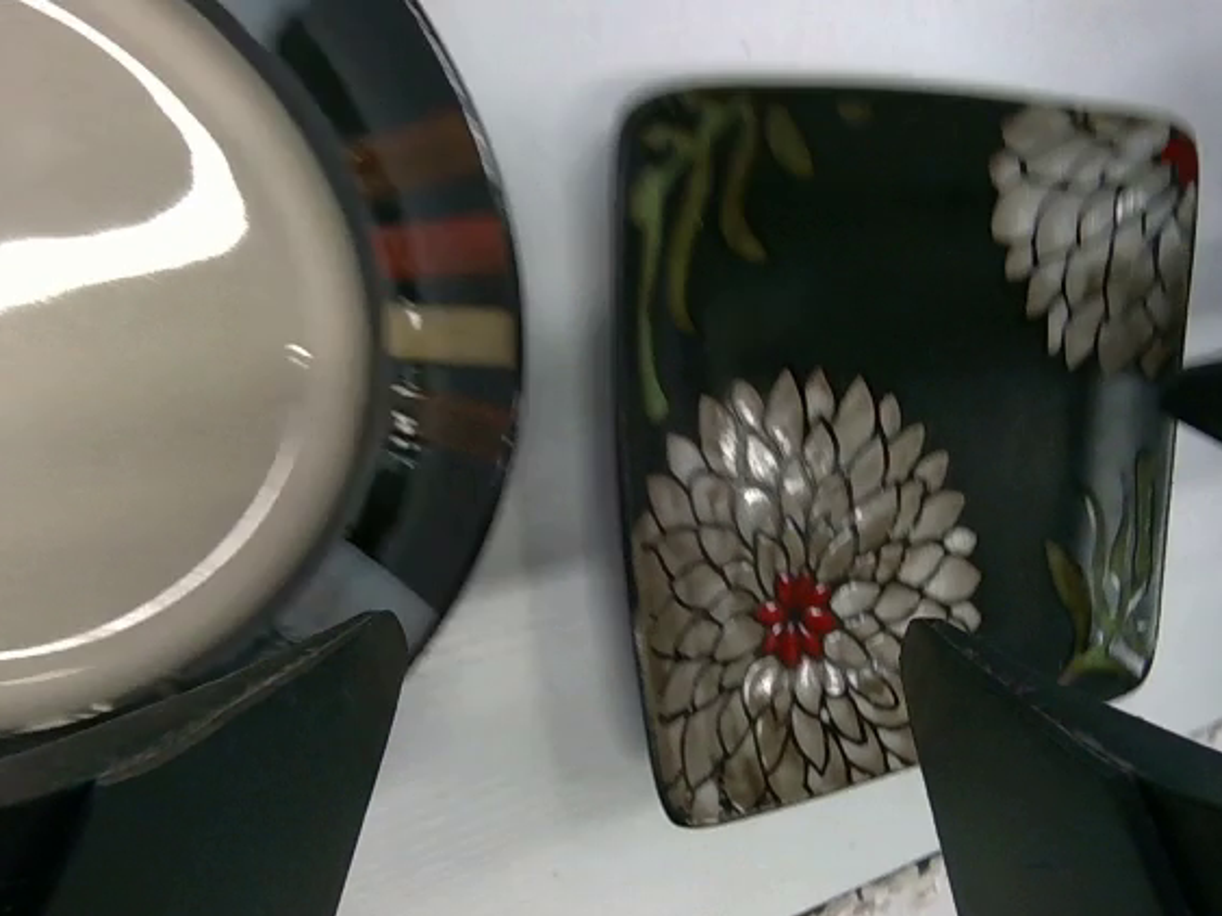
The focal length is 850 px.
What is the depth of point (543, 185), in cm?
20.2
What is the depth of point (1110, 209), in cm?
25.7
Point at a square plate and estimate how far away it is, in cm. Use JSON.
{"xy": [901, 302], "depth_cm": 24.1}
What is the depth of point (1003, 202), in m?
0.245
